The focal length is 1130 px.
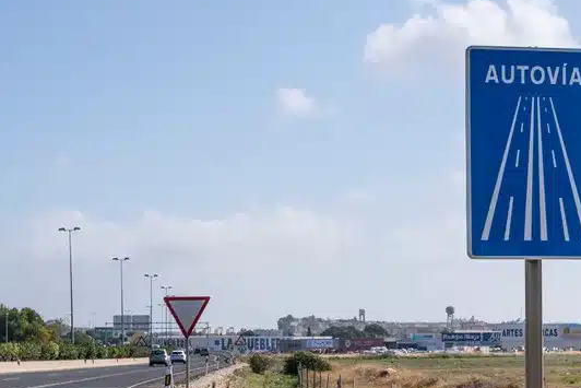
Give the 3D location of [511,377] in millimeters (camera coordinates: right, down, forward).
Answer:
(12784, 10598, 64387)

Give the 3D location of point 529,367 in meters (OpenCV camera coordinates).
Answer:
(1.65, 1.20, 7.68)

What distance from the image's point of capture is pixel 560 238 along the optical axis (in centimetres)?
798

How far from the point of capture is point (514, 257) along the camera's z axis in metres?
7.92

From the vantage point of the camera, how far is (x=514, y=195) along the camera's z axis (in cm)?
801

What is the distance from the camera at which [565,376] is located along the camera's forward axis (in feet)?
244

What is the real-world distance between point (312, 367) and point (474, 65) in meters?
71.0

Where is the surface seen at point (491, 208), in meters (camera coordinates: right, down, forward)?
(1.43, 0.10, 7.98)

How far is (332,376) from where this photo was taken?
219 ft

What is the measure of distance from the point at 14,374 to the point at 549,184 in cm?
6047

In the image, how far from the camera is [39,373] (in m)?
67.0

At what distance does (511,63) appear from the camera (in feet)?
26.7

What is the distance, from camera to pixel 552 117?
812 centimetres

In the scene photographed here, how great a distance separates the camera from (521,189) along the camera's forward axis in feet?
26.3

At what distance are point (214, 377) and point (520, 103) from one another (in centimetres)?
5442

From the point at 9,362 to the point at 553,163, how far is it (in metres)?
71.9

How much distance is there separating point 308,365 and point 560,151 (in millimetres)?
72450
